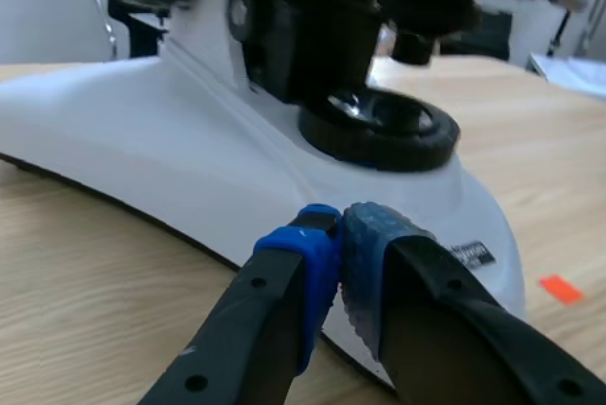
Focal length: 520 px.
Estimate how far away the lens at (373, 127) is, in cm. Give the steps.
Physical size ~ 6.0 cm
Edge pixels: (300, 109), (453, 148)
Apparent size = sqrt((453 - 300)**2 + (148 - 109)**2) = 158 px
Depth = focal length * physical size / apparent size = 520 * 6.0 / 158 = 19.7 cm
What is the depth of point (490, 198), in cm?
20.9
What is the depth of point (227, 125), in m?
0.225
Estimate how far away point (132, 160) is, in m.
0.237
